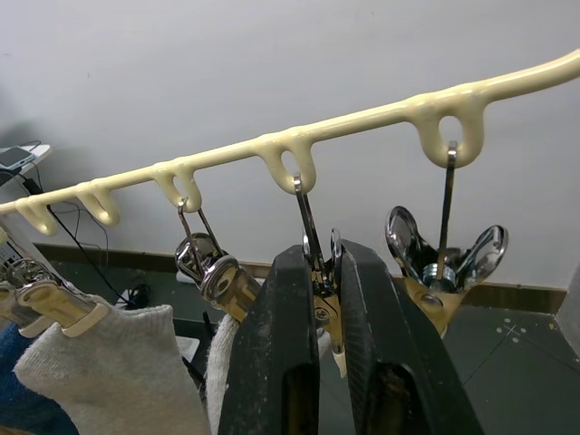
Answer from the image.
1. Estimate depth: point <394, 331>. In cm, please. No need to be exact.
7 cm.
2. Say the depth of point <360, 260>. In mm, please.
86 mm.
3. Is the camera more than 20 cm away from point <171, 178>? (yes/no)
No.
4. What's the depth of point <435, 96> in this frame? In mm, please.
90 mm.
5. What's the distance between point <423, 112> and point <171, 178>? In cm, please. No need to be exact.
9 cm.
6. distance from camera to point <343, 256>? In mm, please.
94 mm.
